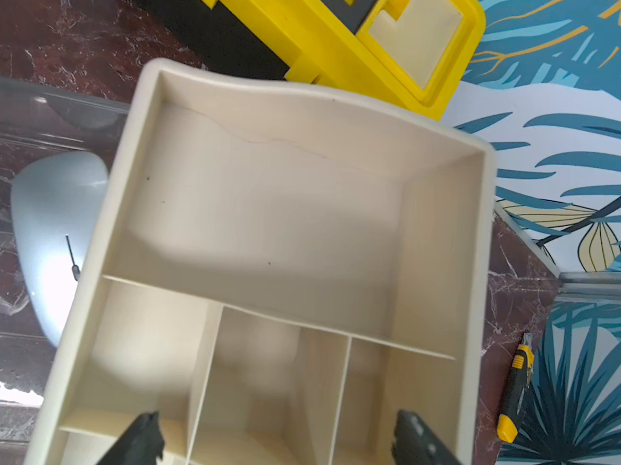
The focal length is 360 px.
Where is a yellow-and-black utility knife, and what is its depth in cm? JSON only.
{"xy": [520, 376], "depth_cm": 53.8}
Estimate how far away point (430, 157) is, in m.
0.182
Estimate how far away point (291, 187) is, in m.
0.194
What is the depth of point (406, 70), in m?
0.308
